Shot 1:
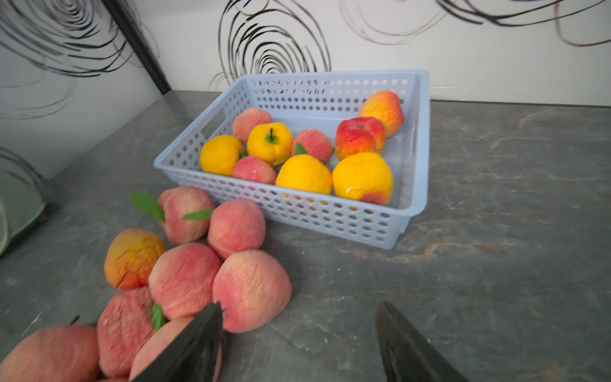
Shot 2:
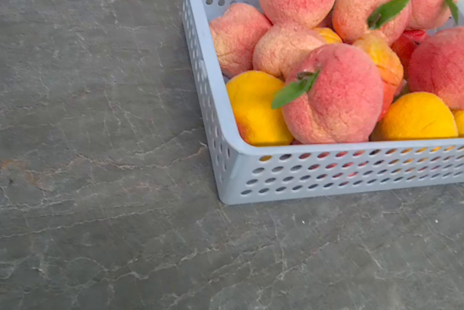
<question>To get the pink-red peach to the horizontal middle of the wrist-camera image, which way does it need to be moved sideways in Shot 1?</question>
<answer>Right</answer>
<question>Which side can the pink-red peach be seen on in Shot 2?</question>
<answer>Right</answer>
